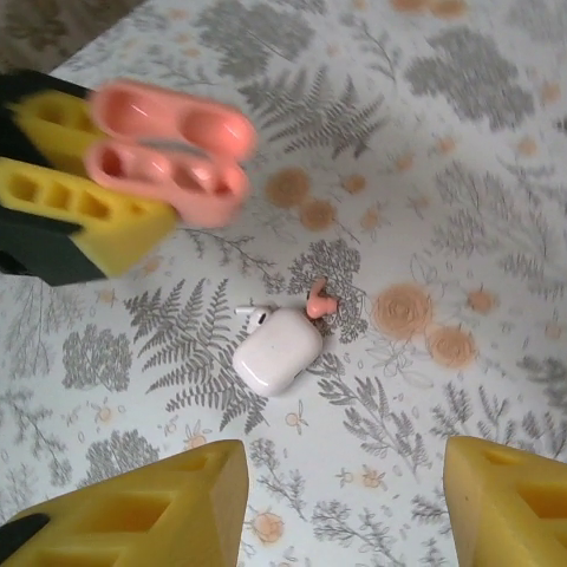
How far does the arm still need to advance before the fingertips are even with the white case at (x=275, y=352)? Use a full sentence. Measured along the approach axis, the fingertips are short of the white case at (x=275, y=352) by 0.190 m.
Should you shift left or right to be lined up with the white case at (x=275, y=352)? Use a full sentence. The lateral correction needed for the white case at (x=275, y=352) is to the left.
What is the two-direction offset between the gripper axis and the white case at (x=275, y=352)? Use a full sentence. The in-plane displacement from the gripper axis to the white case at (x=275, y=352) amounts to 0.042 m left and 0.100 m down.
